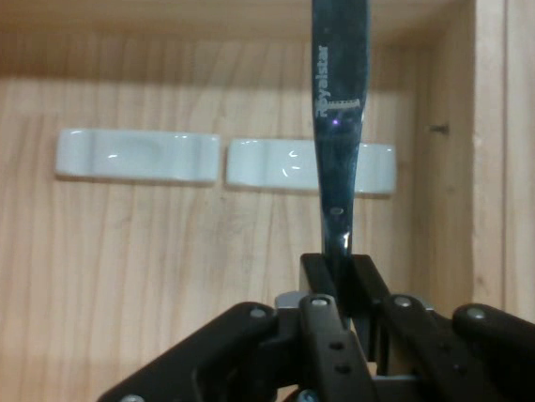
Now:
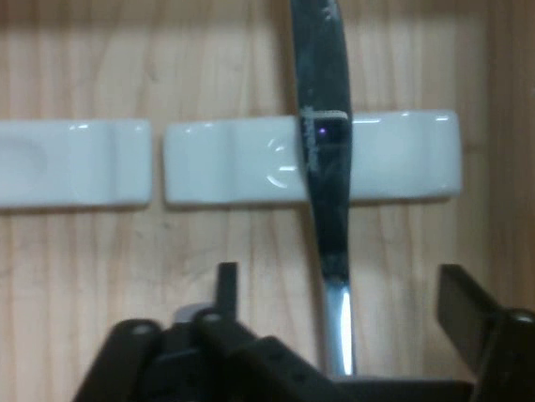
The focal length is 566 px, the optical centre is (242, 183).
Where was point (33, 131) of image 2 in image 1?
[154, 138]
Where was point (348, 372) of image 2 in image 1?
hidden
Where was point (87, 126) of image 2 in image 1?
[185, 136]
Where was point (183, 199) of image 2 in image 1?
[235, 181]
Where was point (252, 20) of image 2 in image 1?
[282, 85]
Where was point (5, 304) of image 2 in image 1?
[124, 237]
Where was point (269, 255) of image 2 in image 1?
[282, 221]
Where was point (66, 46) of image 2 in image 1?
[176, 94]
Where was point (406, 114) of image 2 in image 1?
[366, 145]
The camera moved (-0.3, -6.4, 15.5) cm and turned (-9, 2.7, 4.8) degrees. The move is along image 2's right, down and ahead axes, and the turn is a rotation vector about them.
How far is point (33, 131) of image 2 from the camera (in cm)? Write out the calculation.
Match in image 1: (154, 138)
Lens distortion: small
Corrected for the turn = (154, 138) rotated by (9, -2.7, -4.8) degrees = (117, 55)
Shift in x = 117 - 33 = 84 px
Pixels from centre = 117 - 242 = -125 px
Depth = (focal length × move right - pixels from centre × move ahead) / shift = (566 × (-0.3) - (-125) × 15.5) / 84 = (-169.8 - (-1937.5)) / 84 = 1767.7 / 84 = 21.0 cm
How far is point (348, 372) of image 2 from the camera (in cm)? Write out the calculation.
Match in image 1: hidden, so can't triangulate
Estimated depth ≈ 21.7 cm
